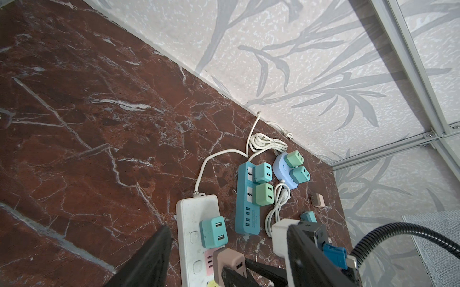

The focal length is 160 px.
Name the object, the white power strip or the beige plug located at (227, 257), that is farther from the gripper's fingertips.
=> white power strip
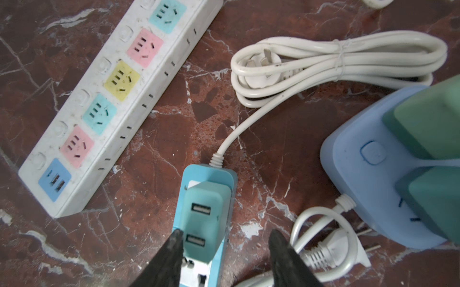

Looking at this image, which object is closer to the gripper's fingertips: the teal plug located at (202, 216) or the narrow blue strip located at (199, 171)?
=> teal plug
